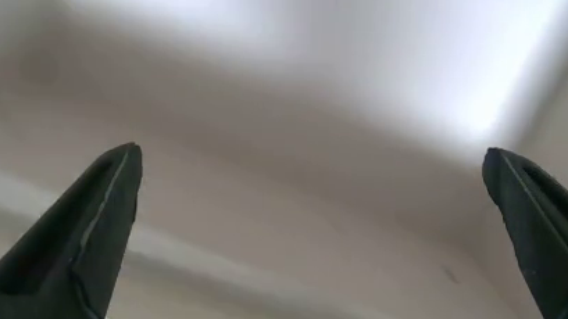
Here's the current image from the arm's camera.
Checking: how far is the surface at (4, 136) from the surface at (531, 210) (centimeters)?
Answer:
approximately 25.9 centimetres
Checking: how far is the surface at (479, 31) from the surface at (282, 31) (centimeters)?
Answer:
approximately 13.2 centimetres
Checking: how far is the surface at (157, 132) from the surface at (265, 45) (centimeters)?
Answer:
approximately 9.9 centimetres
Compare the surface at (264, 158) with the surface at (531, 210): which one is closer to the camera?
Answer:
the surface at (531, 210)
